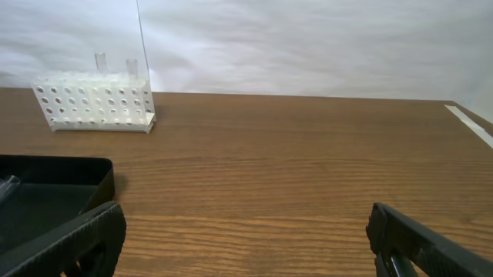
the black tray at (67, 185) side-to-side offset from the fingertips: left by 250 millimetres
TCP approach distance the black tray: 161 millimetres
